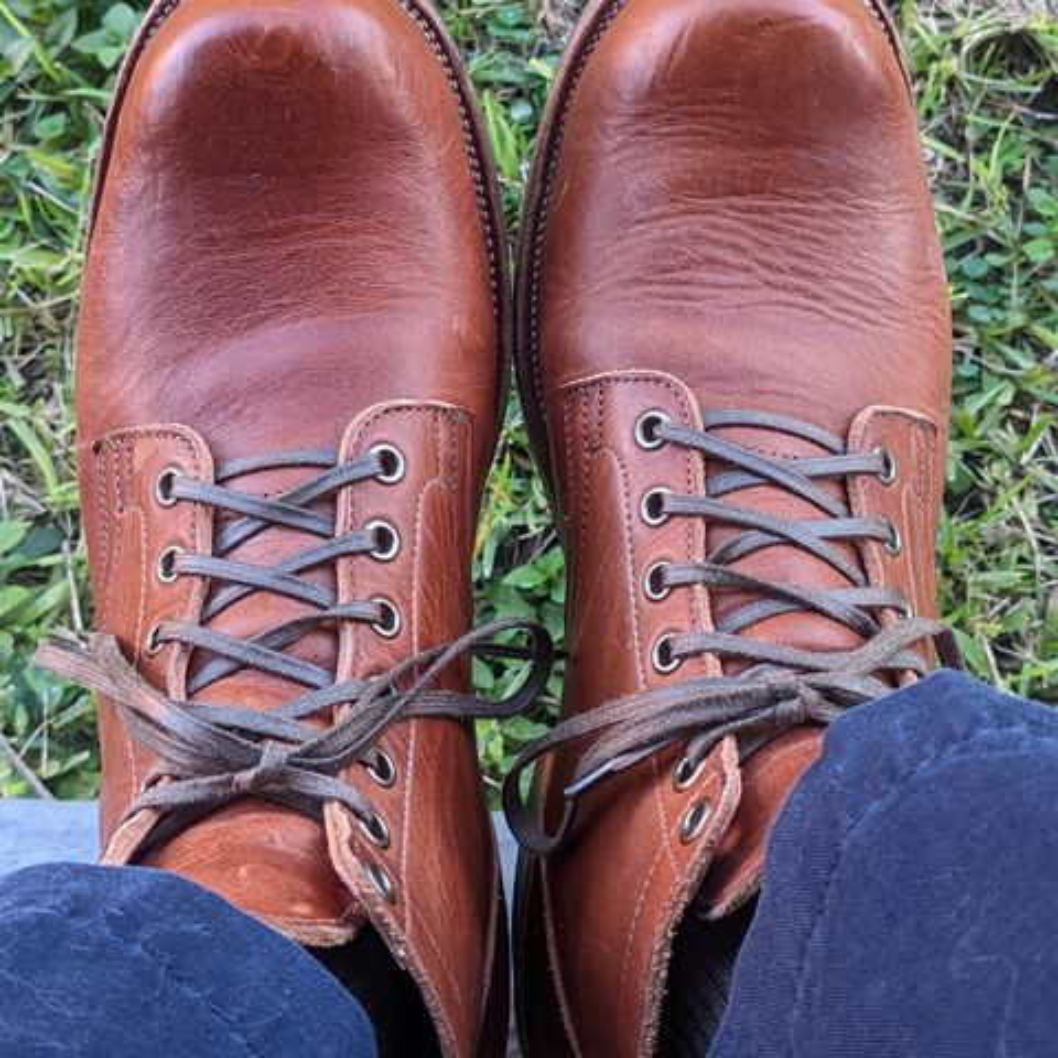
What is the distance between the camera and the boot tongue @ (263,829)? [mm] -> 548 mm
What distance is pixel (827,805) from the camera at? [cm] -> 46.6 cm
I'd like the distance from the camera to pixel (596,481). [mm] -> 632 mm
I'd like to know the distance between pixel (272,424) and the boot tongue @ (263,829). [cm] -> 13.2 cm
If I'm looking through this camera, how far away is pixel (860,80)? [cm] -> 64.1 cm
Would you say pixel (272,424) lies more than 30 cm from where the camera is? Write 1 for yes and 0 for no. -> 1
